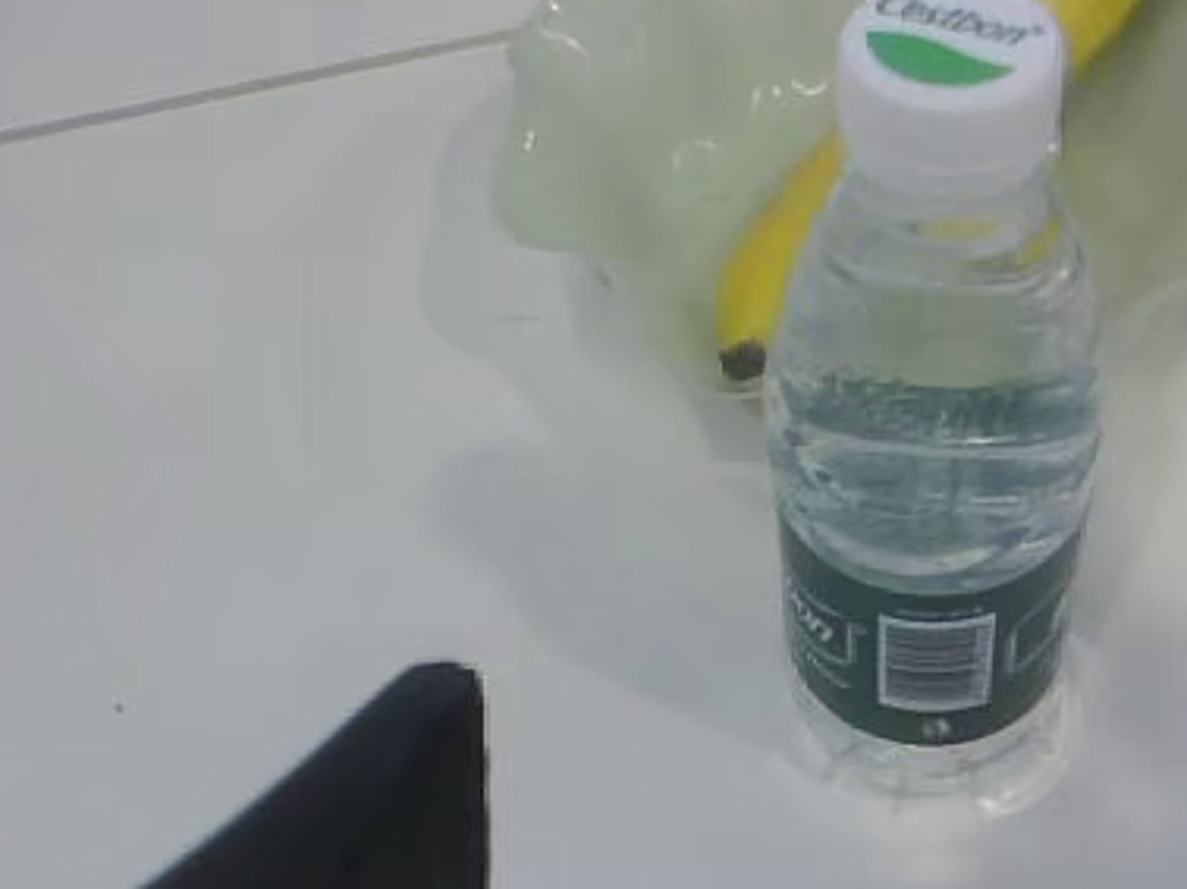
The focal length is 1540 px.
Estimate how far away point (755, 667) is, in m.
0.35
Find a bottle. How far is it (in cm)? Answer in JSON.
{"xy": [931, 365], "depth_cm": 24.0}
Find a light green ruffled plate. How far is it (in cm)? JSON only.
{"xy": [673, 73], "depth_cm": 45.4}
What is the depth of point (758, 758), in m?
0.34
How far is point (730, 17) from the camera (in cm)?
46.5
